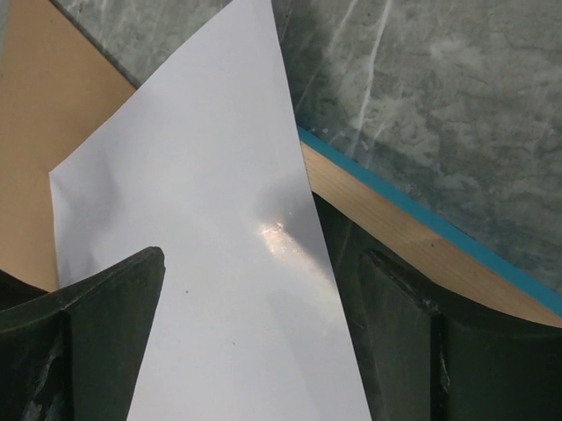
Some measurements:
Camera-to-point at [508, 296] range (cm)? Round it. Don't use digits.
eleven centimetres
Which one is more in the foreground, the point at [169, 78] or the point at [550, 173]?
the point at [550, 173]
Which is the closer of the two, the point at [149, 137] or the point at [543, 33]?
the point at [543, 33]
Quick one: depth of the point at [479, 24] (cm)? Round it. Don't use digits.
thirteen centimetres
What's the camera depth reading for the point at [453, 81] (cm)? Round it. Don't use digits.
fourteen centimetres
